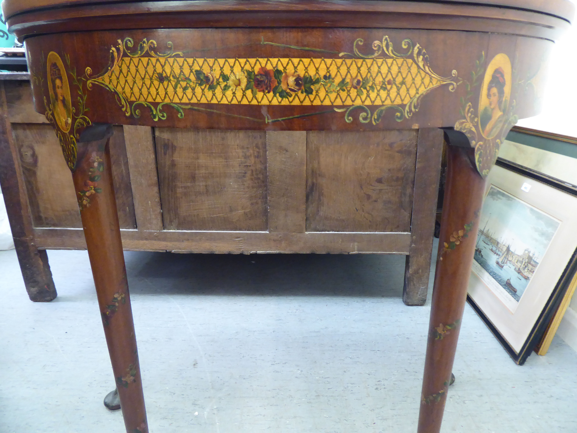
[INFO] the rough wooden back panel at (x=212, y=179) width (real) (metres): 0.3
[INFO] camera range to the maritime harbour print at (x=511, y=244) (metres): 1.4
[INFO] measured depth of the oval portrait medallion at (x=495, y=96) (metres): 0.8
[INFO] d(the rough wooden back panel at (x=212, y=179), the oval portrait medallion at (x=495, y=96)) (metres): 0.8
